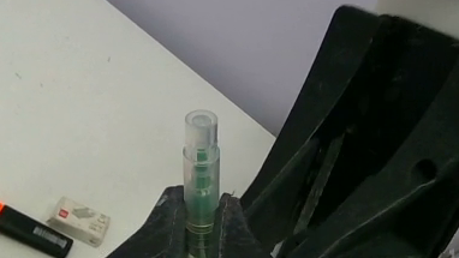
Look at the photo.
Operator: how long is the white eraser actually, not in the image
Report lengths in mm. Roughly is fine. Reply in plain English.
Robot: Along its longest axis, the white eraser measures 56 mm.
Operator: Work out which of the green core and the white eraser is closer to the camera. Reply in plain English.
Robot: Measured from the camera, the closer of the green core and the white eraser is the green core.
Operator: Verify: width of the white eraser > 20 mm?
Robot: yes
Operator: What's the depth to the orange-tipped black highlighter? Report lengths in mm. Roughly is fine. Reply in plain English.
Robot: The estimated depth of the orange-tipped black highlighter from the camera is 434 mm.
